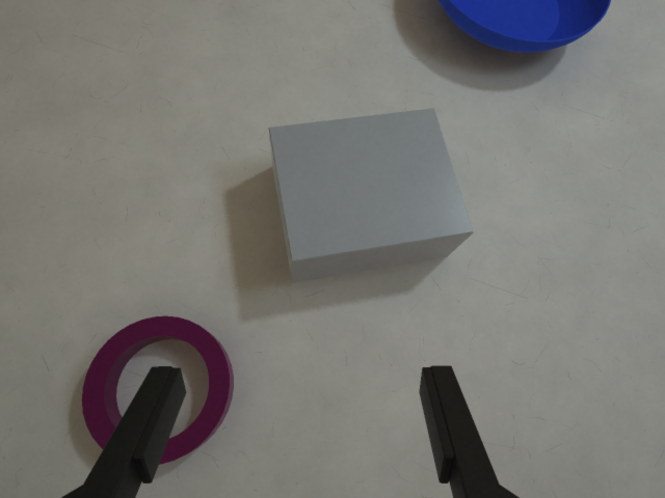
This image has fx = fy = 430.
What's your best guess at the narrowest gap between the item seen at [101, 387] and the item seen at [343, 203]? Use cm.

7.8

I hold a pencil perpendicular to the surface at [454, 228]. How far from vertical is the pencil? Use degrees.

1

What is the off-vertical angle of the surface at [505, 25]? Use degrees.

90

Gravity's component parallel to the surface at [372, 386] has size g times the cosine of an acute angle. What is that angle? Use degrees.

90

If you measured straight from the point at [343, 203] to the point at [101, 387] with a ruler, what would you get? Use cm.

22.7

